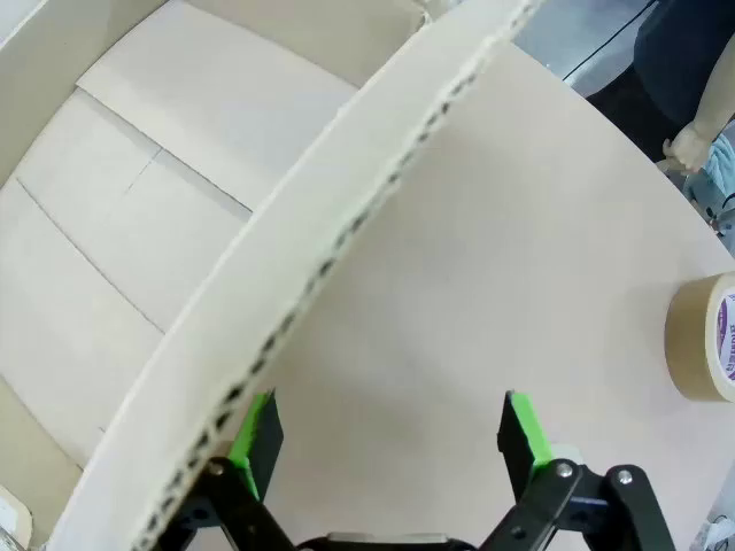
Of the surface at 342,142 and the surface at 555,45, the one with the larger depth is the surface at 555,45.
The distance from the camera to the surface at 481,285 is 27cm.
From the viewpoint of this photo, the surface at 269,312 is 15cm away.
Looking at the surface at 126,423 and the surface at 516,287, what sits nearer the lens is the surface at 126,423.
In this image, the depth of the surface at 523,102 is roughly 30cm.
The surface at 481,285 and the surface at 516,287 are 3cm apart.
